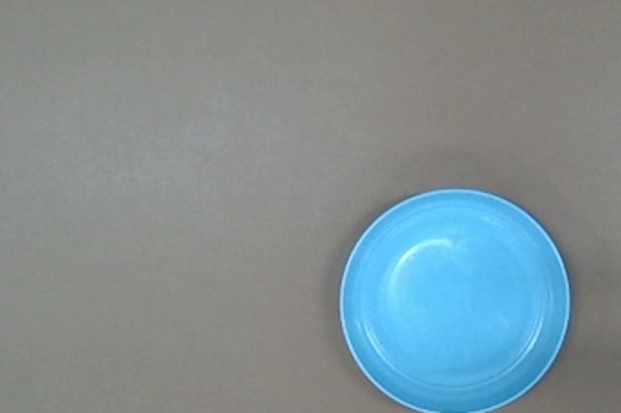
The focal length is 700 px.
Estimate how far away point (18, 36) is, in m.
0.611
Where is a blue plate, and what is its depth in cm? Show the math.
Pixel: (455, 303)
Endpoints: (339, 303), (571, 303)
Size in pixels = 571 − 339 = 232 px
Physical size ≈ 20.2 cm
Depth = focal length × physical size ÷ size in pixels = 700 × 20.2 ÷ 232 = 60.9 cm
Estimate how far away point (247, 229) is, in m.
0.625
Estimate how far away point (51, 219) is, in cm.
62.2
